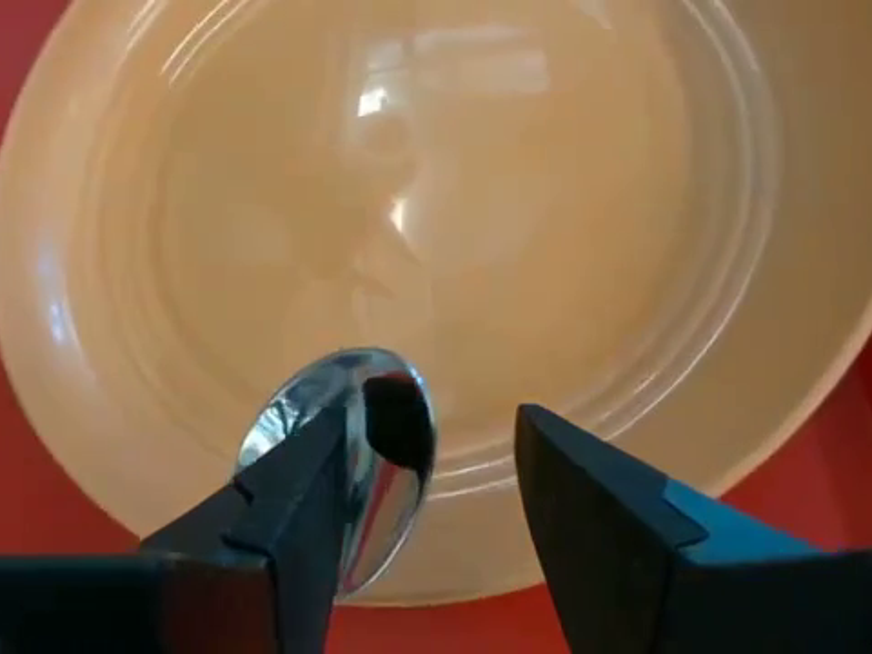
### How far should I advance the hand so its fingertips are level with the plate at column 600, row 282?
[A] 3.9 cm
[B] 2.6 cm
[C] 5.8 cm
C

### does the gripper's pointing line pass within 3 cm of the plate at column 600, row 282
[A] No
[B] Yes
A

